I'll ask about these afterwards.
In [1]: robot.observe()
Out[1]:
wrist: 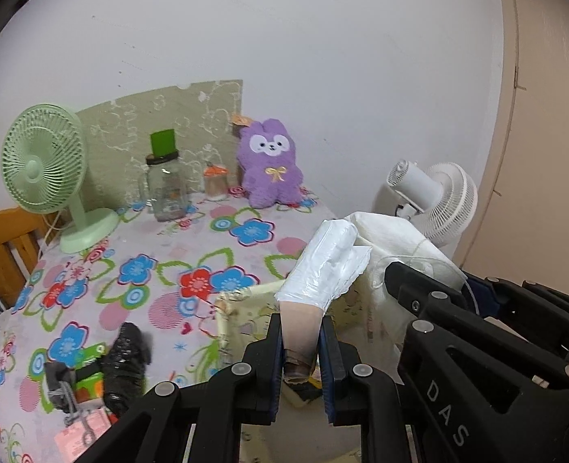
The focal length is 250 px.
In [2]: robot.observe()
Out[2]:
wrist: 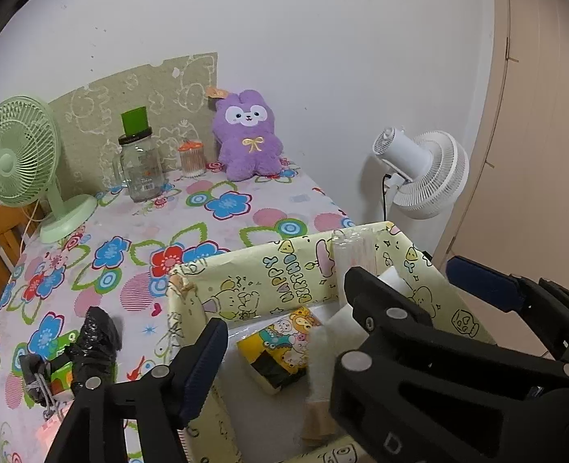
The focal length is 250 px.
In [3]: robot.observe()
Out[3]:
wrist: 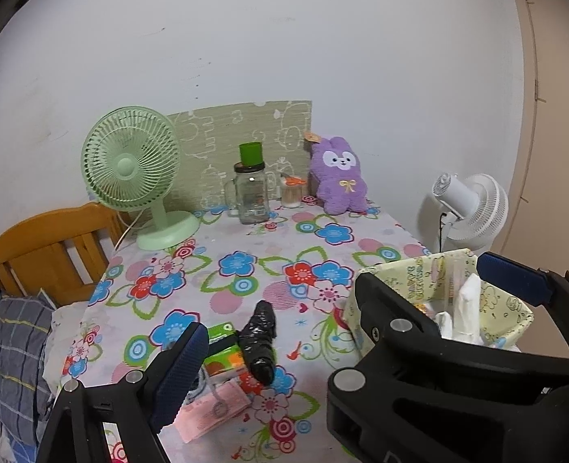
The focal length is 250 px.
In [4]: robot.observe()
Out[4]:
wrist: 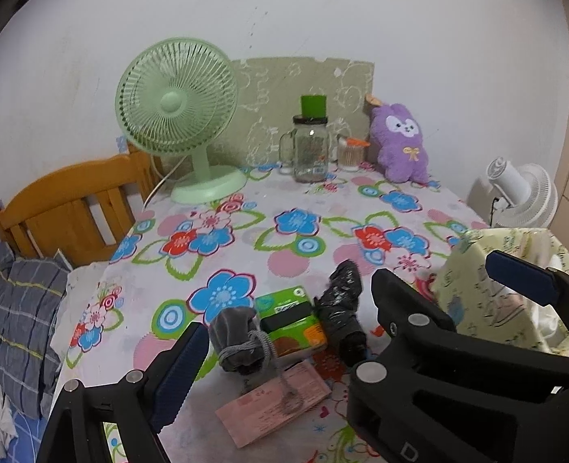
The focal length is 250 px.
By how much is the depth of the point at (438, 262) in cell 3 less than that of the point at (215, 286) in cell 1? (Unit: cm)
5.1 centimeters
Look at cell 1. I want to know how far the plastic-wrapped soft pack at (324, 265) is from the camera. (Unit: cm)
12.2 centimeters
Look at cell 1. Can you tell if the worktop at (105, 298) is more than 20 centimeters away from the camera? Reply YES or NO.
YES
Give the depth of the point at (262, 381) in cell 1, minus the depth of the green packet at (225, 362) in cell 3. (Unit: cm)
-18.3 centimeters
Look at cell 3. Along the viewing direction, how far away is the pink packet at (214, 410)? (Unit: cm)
21.0 centimeters
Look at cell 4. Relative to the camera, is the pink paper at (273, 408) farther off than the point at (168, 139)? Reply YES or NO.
NO
